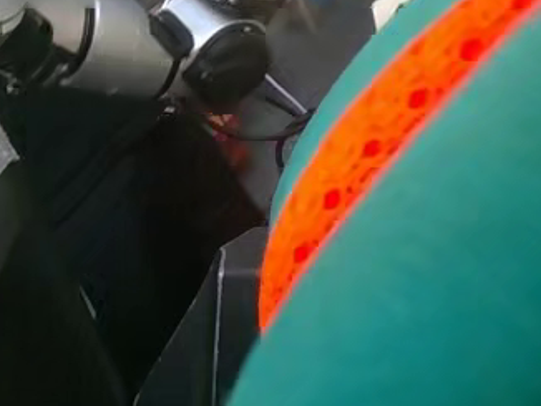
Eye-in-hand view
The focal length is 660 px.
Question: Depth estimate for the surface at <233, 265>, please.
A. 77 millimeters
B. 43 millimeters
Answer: A

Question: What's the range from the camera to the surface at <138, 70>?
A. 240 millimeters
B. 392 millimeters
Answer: B

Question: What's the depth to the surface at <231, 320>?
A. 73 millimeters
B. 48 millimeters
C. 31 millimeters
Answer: A

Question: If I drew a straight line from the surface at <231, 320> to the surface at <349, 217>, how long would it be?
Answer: 21 millimeters.

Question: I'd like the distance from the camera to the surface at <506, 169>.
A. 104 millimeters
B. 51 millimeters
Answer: B

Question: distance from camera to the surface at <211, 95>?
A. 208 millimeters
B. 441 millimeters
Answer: B

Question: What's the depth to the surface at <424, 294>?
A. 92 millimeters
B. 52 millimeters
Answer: B

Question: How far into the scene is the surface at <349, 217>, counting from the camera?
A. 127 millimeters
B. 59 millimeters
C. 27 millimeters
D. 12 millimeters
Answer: B

